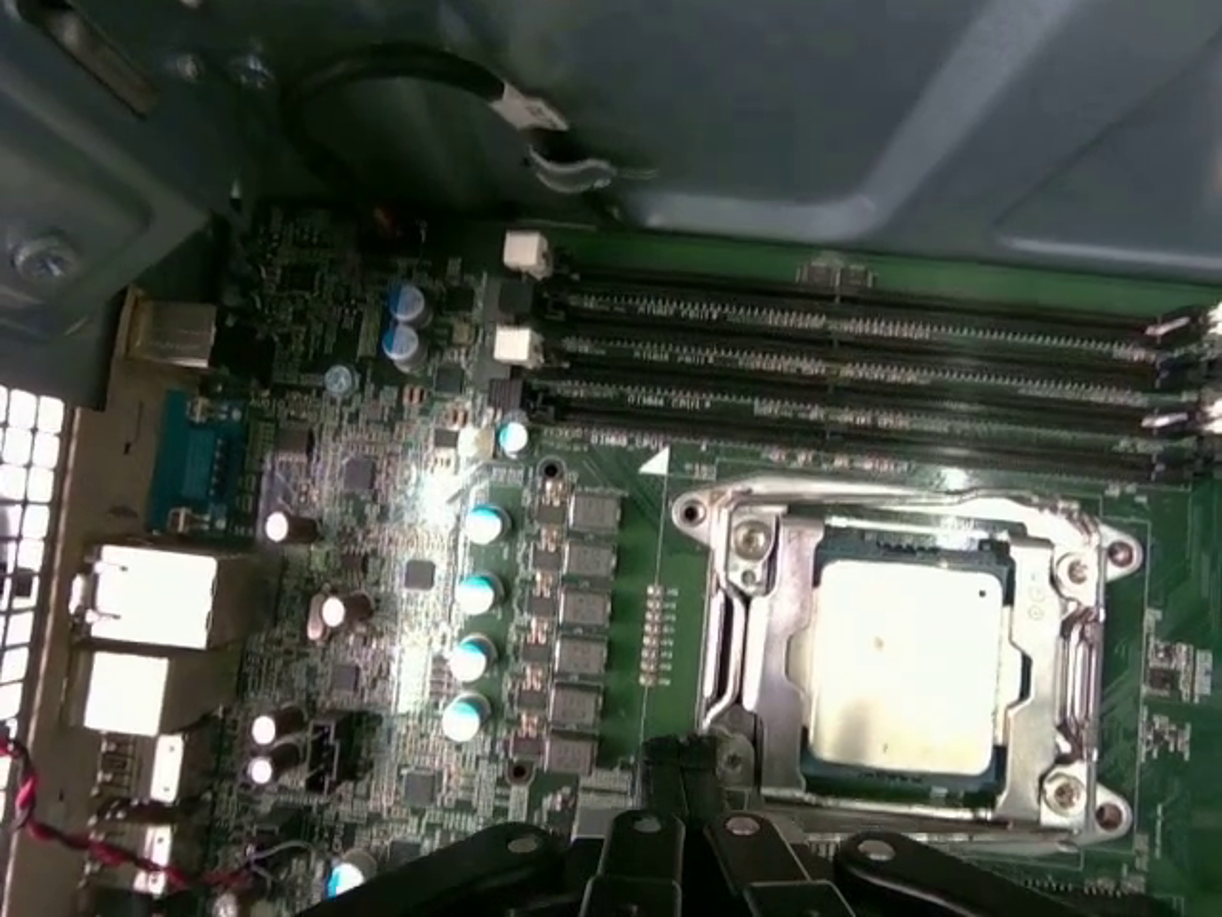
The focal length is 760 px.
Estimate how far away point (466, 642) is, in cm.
16.0
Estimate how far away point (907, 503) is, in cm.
16.5
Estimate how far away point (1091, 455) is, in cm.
16.4
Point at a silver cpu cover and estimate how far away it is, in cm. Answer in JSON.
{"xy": [905, 639], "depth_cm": 15.7}
